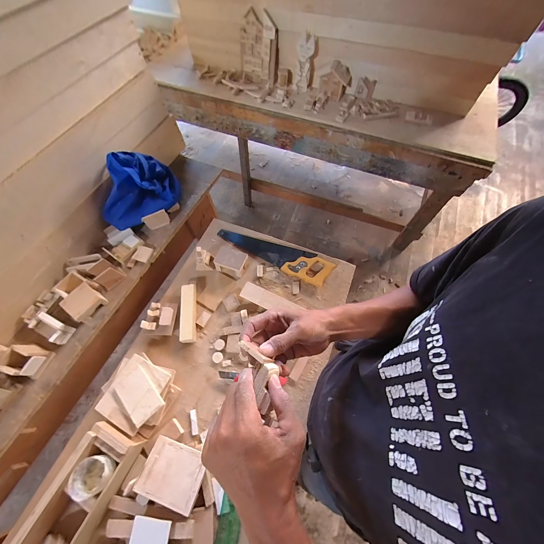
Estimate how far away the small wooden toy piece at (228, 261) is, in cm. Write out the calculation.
Opposite edges: (215, 256), (244, 269)
Physical size ~ 10.2 cm
Size in pixels = sqrt((244 - 215)**2 + (269 - 256)**2) = 32 px
Focal length ~ 230 px
Depth = focal length * physical size / size in pixels = 230 * 10.2 / 32 = 73.3 cm
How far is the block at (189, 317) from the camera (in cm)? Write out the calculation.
Opposite edges: (188, 284), (187, 343)
Physical size ~ 17.6 cm
Size in pixels = sqrt((188 - 187)**2 + (343 - 284)**2) = 59 px
Depth = focal length * physical size / size in pixels = 230 * 17.6 / 59 = 68.6 cm
